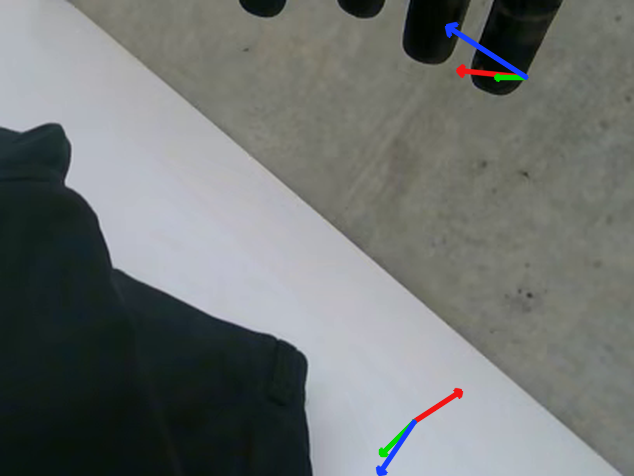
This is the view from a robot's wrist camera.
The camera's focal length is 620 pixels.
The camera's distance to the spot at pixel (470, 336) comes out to 65 cm.
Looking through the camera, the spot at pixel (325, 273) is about 62 cm away.
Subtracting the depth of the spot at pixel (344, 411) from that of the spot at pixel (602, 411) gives 11 cm.
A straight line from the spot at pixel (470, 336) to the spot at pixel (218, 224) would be 28 cm long.
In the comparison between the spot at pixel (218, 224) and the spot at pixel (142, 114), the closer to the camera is the spot at pixel (218, 224).
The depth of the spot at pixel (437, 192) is 65 cm.
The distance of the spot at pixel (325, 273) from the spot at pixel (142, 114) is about 28 cm.
